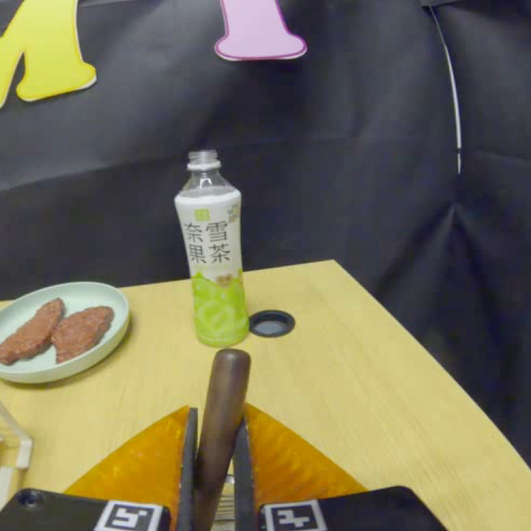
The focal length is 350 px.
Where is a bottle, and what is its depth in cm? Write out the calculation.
Pixel: (210, 198)
Endpoints: (186, 250), (240, 247)
Size in pixels = √((240 - 186)² + (250 - 247)²) = 54 px
Physical size ≈ 4.8 cm
Depth = focal length × physical size / size in pixels = 350 × 4.8 / 54 = 31.1 cm
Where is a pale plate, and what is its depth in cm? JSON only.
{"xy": [85, 295], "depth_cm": 46.9}
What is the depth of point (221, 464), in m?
0.11
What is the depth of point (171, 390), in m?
0.30
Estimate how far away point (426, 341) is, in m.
0.80
